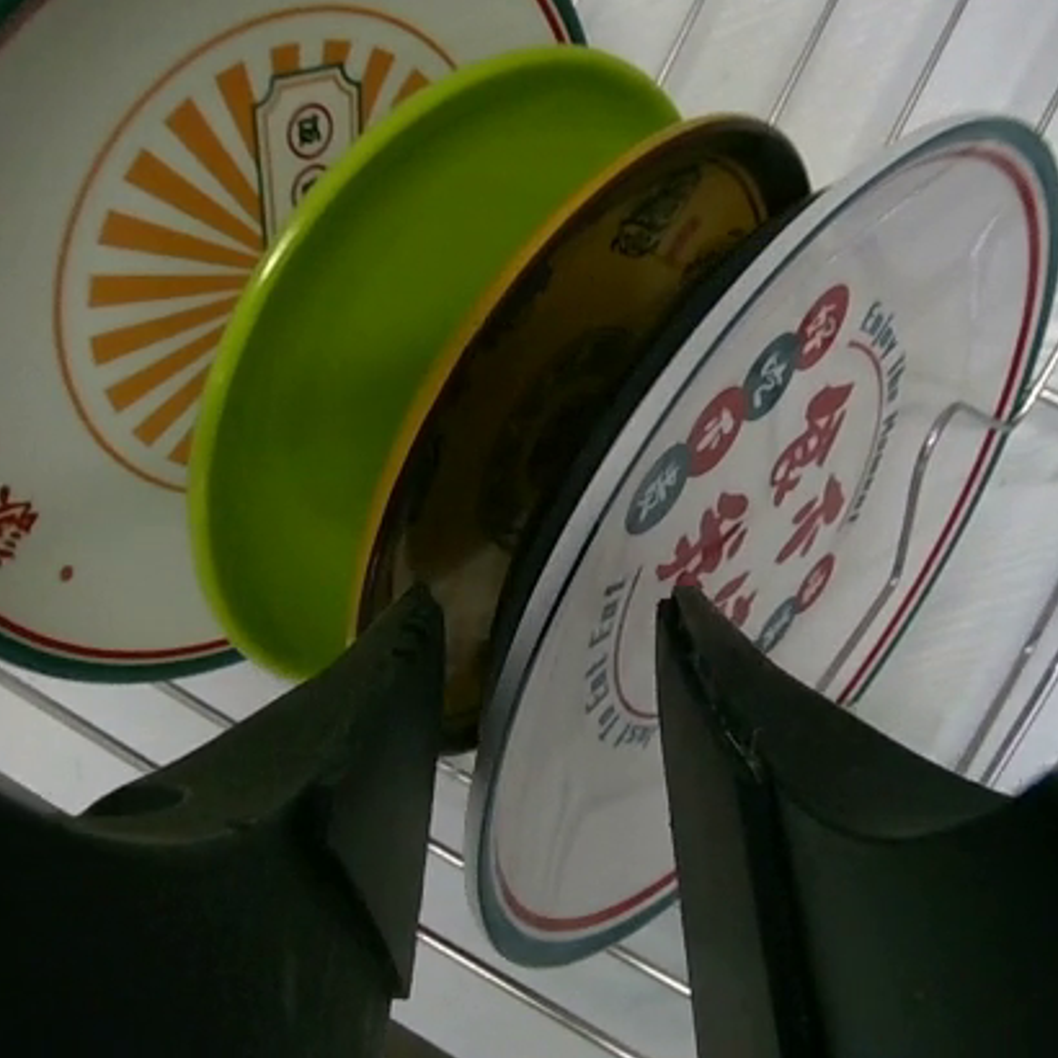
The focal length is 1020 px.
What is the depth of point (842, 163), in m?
0.273
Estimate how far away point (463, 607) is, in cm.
17.9
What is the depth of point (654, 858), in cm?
21.7
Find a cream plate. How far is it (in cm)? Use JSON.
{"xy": [744, 473], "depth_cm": 17.9}
